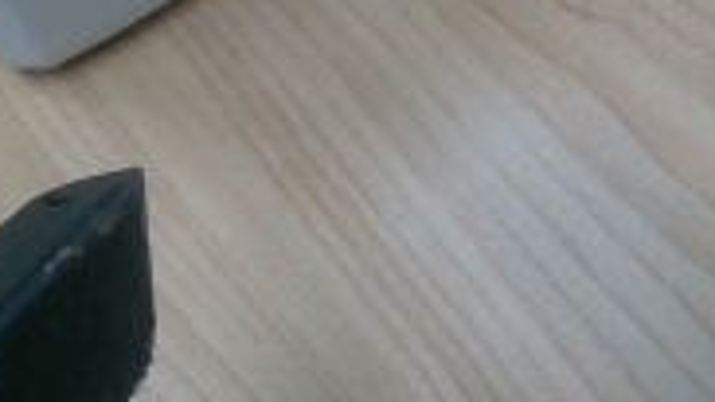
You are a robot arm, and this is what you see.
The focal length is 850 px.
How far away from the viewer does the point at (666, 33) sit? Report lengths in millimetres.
Roughly 192 millimetres.
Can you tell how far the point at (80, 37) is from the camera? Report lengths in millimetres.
Roughly 197 millimetres.
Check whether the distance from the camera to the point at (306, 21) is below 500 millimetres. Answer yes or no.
yes
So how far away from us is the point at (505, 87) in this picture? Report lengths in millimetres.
Looks like 187 millimetres.
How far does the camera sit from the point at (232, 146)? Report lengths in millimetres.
About 187 millimetres from the camera.
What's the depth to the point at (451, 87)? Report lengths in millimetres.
It's roughly 189 millimetres from the lens.
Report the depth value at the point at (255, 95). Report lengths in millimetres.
Maybe 194 millimetres.
